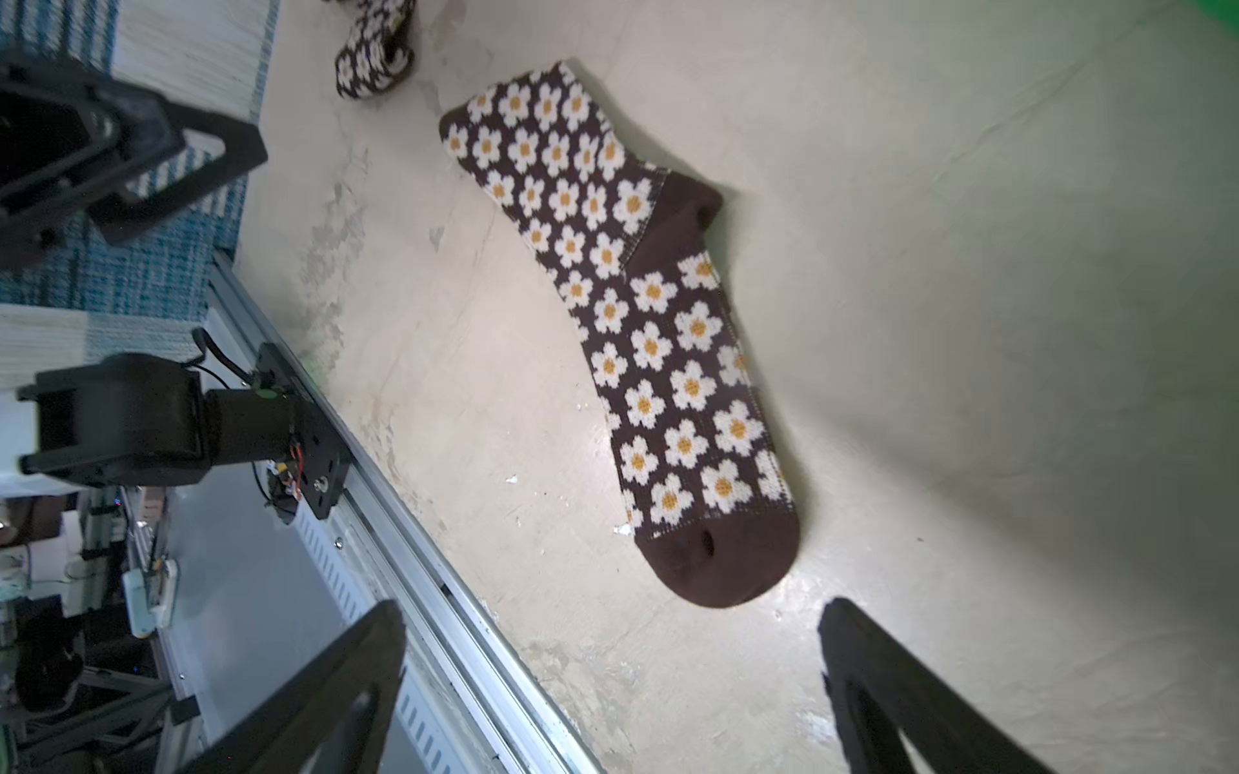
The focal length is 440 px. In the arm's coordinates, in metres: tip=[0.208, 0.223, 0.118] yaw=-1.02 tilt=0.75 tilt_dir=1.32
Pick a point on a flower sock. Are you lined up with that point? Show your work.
Flower sock: pixel (608, 216)
Where the gripper would land if lowered vertically: (743, 531)
Offset right in the image: about -0.066 m
Offset up in the image: about 0.135 m
Image right, in the arm's axes = (cos(yaw), sin(yaw)) = (cos(-1.02), sin(-1.02)) = (0.523, -0.852)
Image up, in the arm's axes = (-sin(yaw), cos(yaw)) = (0.852, 0.523)
Move = offset right * image right + offset up * image up = -0.066 * (0.523, -0.852) + 0.135 * (0.852, 0.523) = (0.081, 0.127) m
New position = tip + move = (0.208, 0.223) + (0.081, 0.127) = (0.289, 0.350) m
Distance to move = sqrt(0.081^2 + 0.127^2) = 0.151 m
Lined up (within 0.02 m)? 0.151 >= 0.02, so no
